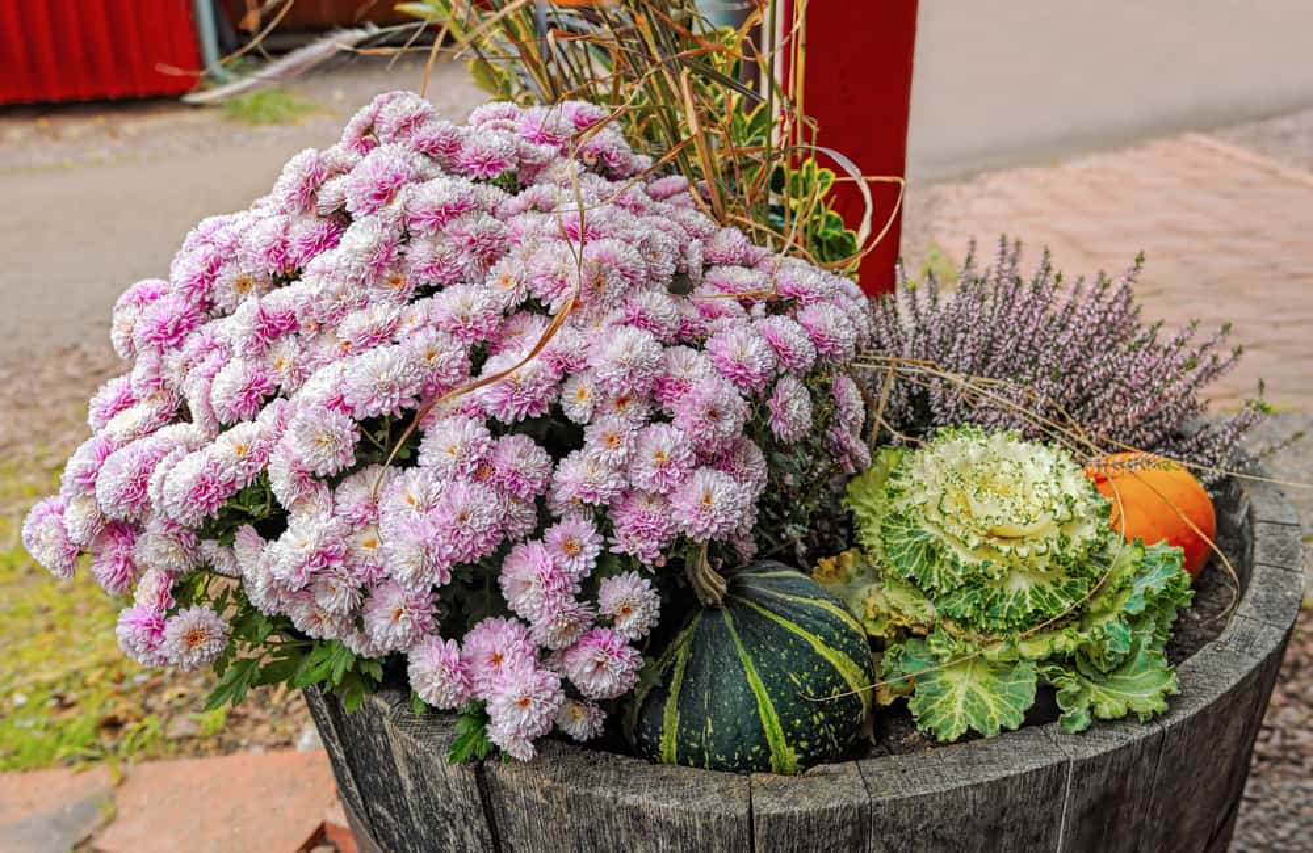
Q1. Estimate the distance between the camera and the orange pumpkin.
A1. ~45.7 inches

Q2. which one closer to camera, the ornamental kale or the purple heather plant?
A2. the ornamental kale

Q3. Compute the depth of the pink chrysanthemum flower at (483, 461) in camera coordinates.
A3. ~37.7 inches

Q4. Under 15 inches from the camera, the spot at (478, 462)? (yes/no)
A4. no

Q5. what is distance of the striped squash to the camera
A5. ~39.3 inches

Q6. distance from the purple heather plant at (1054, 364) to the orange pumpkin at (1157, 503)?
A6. ~5.2 inches

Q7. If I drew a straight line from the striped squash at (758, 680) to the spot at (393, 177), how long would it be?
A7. ~14.1 inches

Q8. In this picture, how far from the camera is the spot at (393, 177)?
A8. ~40.1 inches

